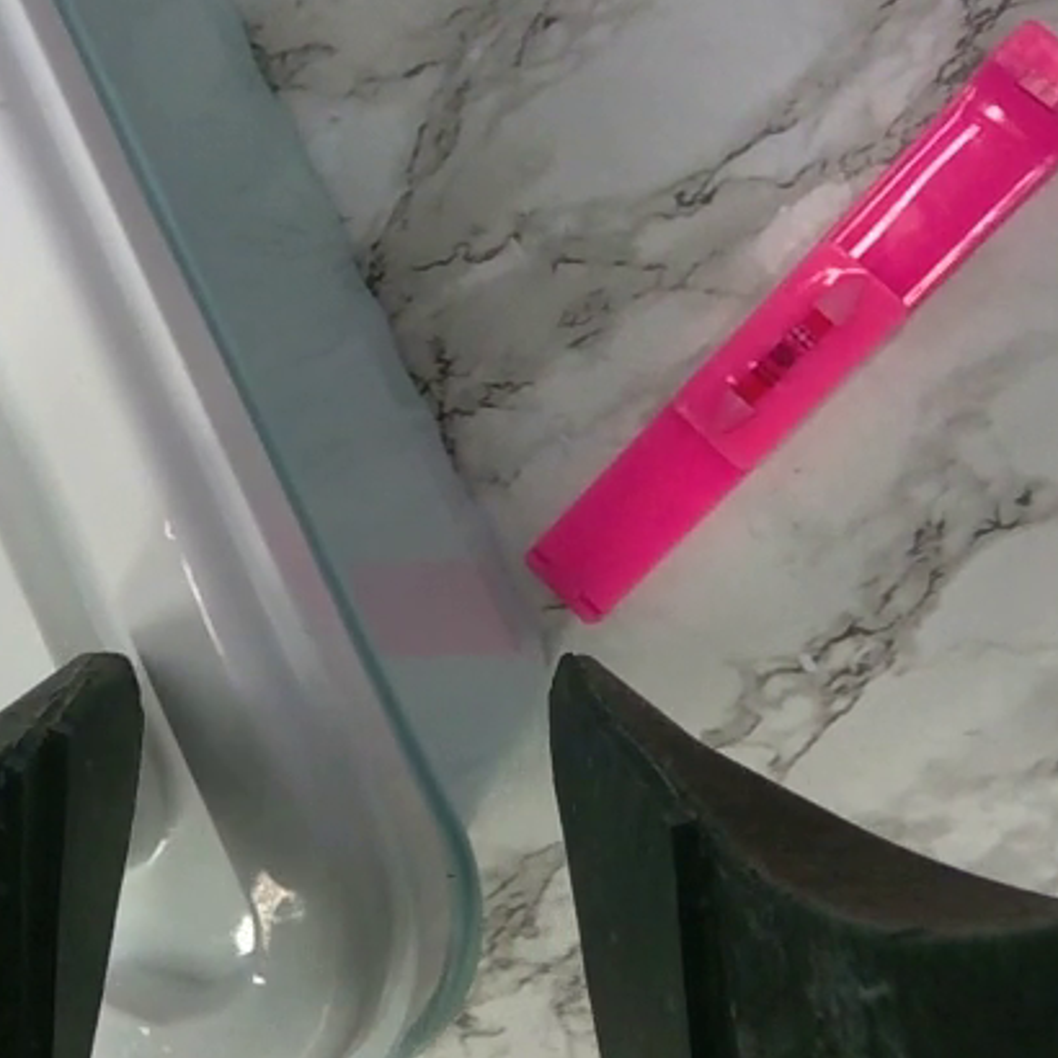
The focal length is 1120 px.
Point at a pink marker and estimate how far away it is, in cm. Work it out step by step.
Position in the image: (1023, 117)
Edge pixels: (782, 284), (860, 362)
Size in pixels = √((860 − 782)² + (362 − 284)²) = 110 px
True size ≈ 2.4 cm
Distance = focal length × true size ÷ size in pixels = 1120 × 2.4 ÷ 110 = 24.4 cm
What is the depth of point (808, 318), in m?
0.24
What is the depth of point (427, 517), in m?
0.28
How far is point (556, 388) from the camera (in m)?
0.28
